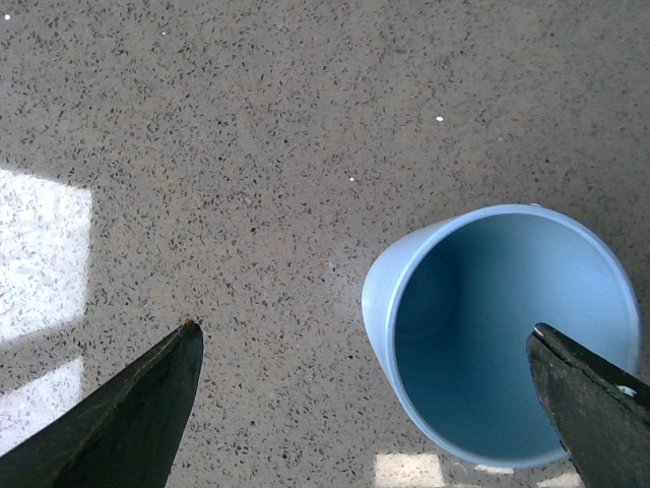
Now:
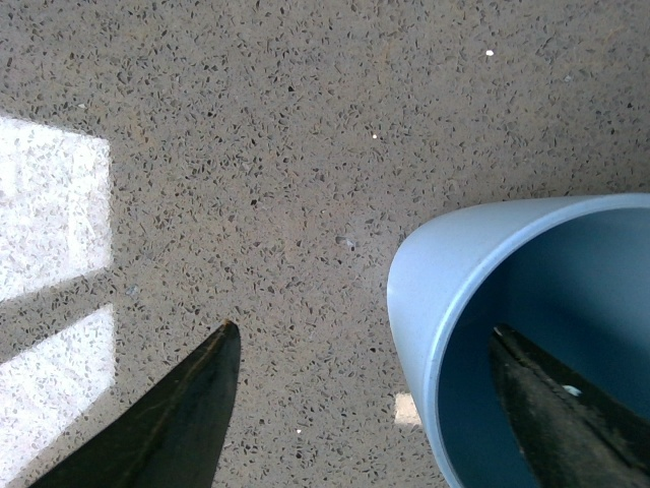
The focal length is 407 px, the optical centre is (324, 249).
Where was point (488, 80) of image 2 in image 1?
[439, 139]
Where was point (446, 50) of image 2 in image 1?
[406, 115]
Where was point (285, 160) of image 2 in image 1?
[280, 196]
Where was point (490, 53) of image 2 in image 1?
[440, 119]
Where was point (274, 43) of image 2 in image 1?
[274, 106]
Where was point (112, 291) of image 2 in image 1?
[127, 303]
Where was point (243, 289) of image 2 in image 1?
[241, 302]
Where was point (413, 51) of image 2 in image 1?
[382, 115]
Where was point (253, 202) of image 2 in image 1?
[252, 230]
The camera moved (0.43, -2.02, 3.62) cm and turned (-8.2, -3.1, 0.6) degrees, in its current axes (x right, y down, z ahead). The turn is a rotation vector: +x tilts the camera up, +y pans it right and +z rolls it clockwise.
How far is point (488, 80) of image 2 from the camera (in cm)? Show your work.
Match in image 1: (439, 139)
Lens distortion: small
Without the rotation = (439, 139) rotated by (8.2, 3.1, -0.6) degrees = (468, 69)
Disparity in x = 468 - 488 = -20 px
Pixels from centre = 468 - 324 = 144 px
Depth = (focal length * move right - pixels from centre * move ahead) / disparity = (407 * 0.43 - 144 * 3.62) / (-20) = (175.01 - 521.28) / (-20) = -346.27 / (-20) = 17.3 cm
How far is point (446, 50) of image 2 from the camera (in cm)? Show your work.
Match in image 1: (406, 115)
Lens distortion: small
Without the rotation = (406, 115) rotated by (8.2, 3.1, -0.6) degrees = (433, 43)
Disparity in x = 433 - 446 = -13 px
Pixels from centre = 433 - 324 = 109 px
Depth = (focal length * move right - pixels from centre * move ahead) / disparity = (407 * 0.43 - 109 * 3.62) / (-13) = (175.01 - 394.58) / (-13) = -219.57 / (-13) = 16.9 cm
